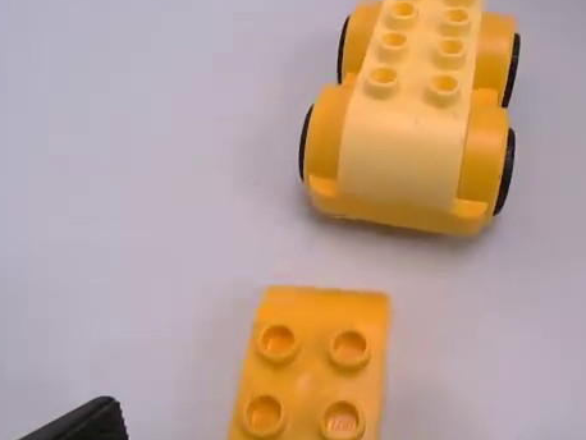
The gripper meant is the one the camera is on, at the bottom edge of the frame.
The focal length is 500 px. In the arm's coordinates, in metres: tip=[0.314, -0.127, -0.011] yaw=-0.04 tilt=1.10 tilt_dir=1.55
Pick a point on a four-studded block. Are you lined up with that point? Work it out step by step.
Four-studded block: pixel (307, 421)
Going straight down, the gripper lands at: (370, 432)
Error right in the image ~ -0.013 m
Error up in the image ~ 0.002 m
Image right, in the arm's axes = (cos(yaw), sin(yaw)) = (cos(-0.04), sin(-0.04)) = (0.999, -0.040)
Image up, in the arm's axes = (-sin(yaw), cos(yaw)) = (0.040, 0.999)
Move = error right * image right + error up * image up = -0.013 * (0.999, -0.040) + 0.002 * (0.040, 0.999) = (-0.013, 0.003) m
Goal = tip + move = (0.314, -0.127) + (-0.013, 0.003) = (0.301, -0.124) m
Length of the move = sqrt((-0.013)**2 + 0.003**2) = 0.013 m
Lined up (within 0.02 m)? 0.013 < 0.02, so yes
